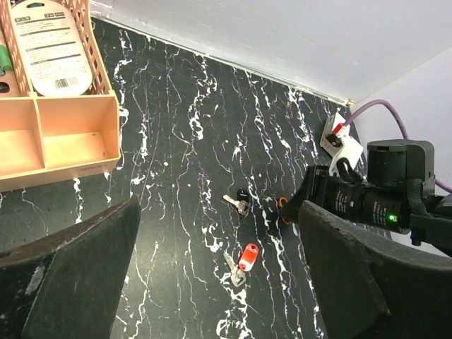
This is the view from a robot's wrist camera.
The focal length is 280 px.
Since the white box seen at [342, 136] won't move, the carded pack seen at [53, 46] must go to the right in the image to meet it.
Sliding the carded pack seen at [53, 46] over to the white box seen at [342, 136] would move it in the image in this vertical direction: down.
